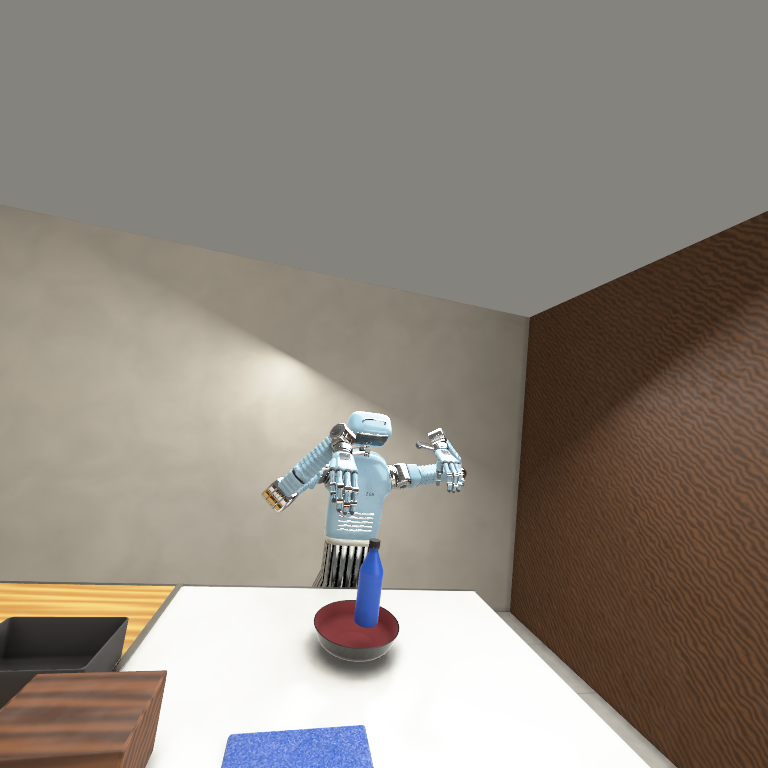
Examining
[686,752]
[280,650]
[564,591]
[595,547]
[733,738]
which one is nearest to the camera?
[280,650]

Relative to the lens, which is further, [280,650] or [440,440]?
[440,440]

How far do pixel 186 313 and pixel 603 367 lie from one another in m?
2.880

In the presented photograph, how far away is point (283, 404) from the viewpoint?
2556 millimetres

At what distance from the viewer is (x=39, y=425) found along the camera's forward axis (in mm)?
2199

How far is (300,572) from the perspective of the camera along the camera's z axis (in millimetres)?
2469

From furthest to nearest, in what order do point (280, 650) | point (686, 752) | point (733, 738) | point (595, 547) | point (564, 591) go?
1. point (564, 591)
2. point (595, 547)
3. point (686, 752)
4. point (733, 738)
5. point (280, 650)

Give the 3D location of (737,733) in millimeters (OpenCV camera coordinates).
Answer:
(1405, 1389, 1371)

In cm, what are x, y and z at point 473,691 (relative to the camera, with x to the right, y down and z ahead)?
(21.7, 74.7, 83.8)

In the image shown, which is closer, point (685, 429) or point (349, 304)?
point (685, 429)

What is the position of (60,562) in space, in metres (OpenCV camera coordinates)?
(-2.020, 1.115, 2.155)

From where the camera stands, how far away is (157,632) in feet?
2.997

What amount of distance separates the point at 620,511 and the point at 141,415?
10.079ft

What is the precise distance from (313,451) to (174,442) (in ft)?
5.616

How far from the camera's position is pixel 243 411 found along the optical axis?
97.93 inches

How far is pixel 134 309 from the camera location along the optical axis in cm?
239.0

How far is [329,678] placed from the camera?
2.703 ft

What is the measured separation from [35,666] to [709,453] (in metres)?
2.443

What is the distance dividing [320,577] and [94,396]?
6.473 feet

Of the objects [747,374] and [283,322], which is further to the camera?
[283,322]

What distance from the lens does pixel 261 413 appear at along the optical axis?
2514 mm

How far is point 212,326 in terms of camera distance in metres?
2.496

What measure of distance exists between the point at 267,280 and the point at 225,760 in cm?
255.6
